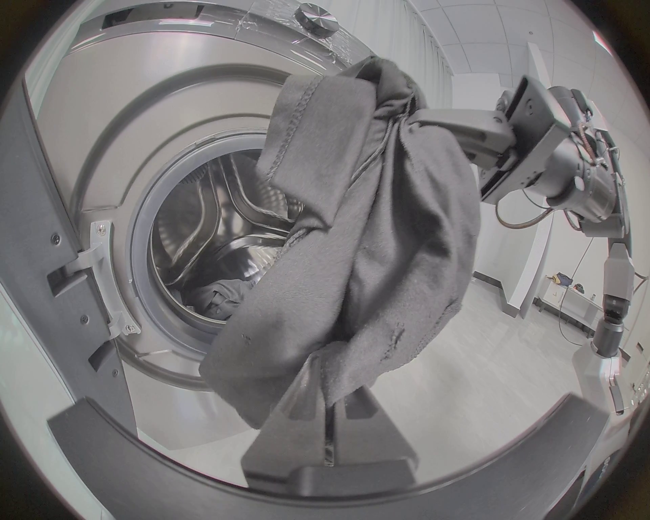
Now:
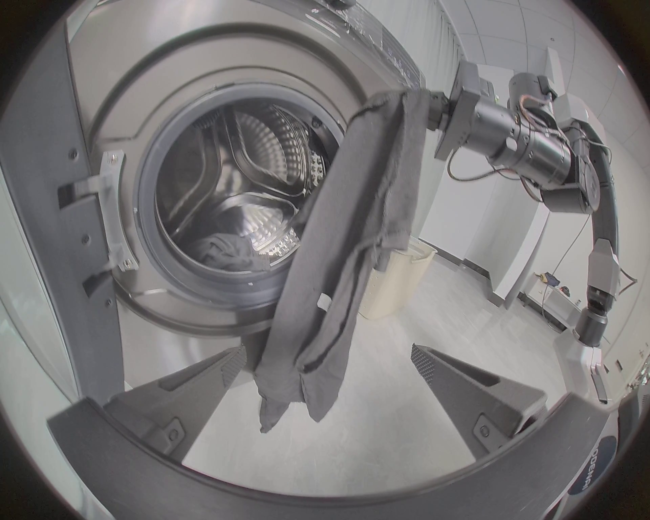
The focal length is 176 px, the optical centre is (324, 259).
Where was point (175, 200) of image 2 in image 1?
[179, 243]
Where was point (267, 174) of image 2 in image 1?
[267, 214]
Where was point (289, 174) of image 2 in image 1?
[290, 210]
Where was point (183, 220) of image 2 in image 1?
[187, 263]
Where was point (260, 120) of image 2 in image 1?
[257, 160]
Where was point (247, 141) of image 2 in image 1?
[246, 181]
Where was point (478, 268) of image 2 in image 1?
[489, 279]
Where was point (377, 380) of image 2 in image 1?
[394, 414]
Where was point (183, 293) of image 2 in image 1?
[187, 352]
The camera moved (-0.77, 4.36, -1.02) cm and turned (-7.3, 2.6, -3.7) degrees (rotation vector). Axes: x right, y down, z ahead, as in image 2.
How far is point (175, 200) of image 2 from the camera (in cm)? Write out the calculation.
Match in image 1: (179, 243)
Lens distortion: too large to triangulate
Estimated depth: about 34.7 cm
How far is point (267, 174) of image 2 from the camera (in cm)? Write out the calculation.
Match in image 1: (267, 214)
Lens distortion: too large to triangulate
Estimated depth: about 46.7 cm
